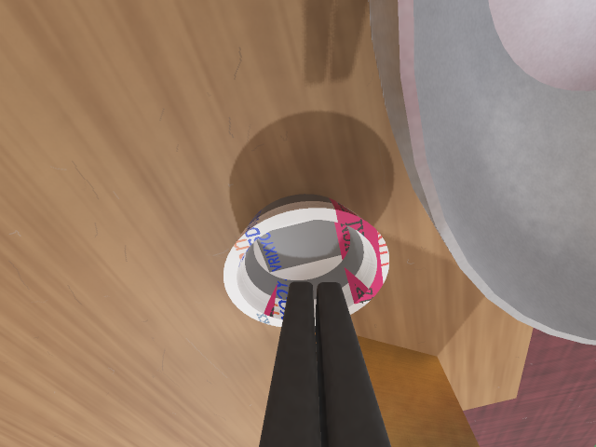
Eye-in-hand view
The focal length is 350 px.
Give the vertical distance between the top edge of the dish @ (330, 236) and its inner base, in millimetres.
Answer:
15 millimetres
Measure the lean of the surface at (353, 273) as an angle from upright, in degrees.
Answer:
20 degrees
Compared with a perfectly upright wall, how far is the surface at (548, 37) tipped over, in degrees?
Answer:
90 degrees
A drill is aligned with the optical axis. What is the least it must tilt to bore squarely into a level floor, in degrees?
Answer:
37 degrees
